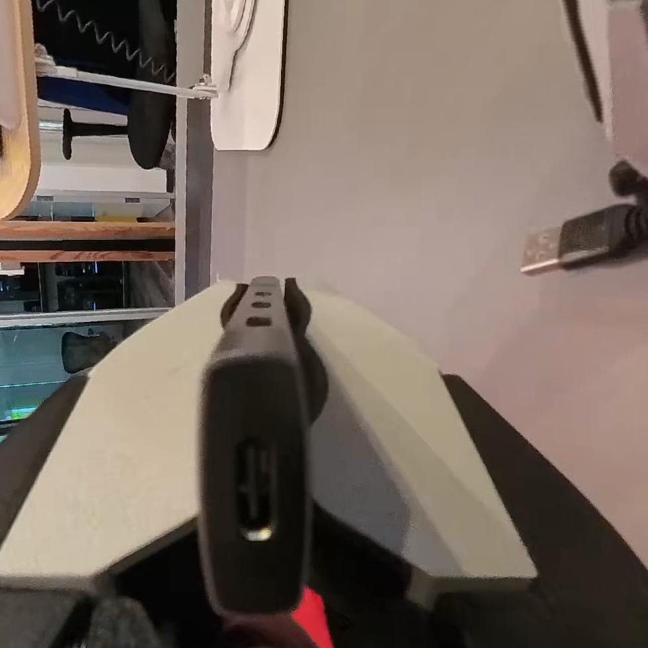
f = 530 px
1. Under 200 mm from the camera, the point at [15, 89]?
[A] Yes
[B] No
[B]
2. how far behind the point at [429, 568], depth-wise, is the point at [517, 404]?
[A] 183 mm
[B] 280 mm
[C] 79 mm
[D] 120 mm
[D]
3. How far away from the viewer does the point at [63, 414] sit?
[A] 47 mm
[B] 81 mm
[B]
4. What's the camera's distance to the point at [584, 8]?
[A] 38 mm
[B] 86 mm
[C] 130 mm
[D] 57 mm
[B]
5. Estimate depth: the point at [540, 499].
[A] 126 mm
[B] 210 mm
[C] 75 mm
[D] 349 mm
[C]
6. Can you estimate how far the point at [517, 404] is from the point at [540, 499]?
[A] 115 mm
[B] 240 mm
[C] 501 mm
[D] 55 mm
[A]
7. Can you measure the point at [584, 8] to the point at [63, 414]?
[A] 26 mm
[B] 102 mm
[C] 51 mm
[B]
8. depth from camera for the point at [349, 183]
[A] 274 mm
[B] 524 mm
[A]
